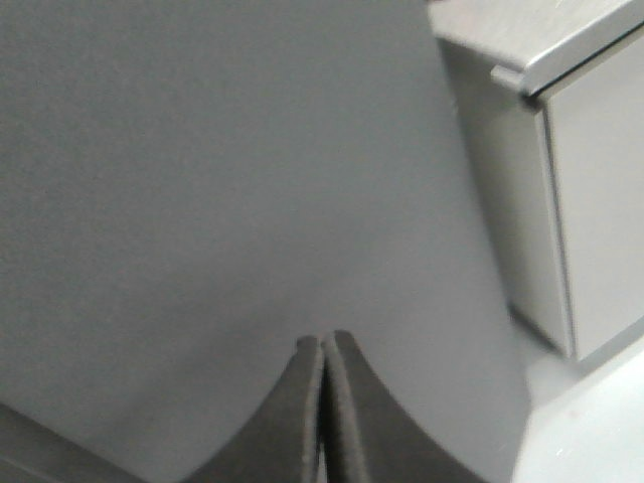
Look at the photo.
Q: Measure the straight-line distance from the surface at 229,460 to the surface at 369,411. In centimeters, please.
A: 2.4 centimeters.
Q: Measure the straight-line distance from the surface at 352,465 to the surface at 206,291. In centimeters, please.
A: 10.0 centimeters.
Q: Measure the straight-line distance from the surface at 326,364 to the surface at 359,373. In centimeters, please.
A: 0.8 centimeters.
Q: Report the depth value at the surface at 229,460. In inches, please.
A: 2.6 inches.
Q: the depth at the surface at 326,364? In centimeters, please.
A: 9.7 centimeters.
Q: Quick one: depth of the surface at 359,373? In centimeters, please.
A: 9.2 centimeters.
